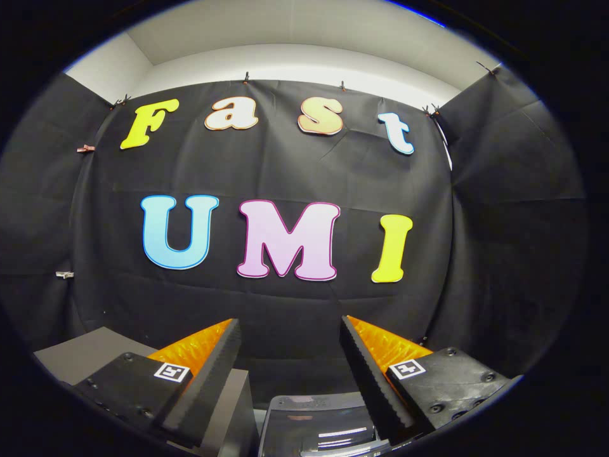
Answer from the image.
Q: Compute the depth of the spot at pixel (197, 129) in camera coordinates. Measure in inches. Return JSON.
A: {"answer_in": 27.5}
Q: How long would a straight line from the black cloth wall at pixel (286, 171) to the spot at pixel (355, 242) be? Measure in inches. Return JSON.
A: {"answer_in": 15.4}
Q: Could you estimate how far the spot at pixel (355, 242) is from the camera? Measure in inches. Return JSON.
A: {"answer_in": 29.5}
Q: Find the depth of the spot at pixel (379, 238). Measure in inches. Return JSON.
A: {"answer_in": 30.2}
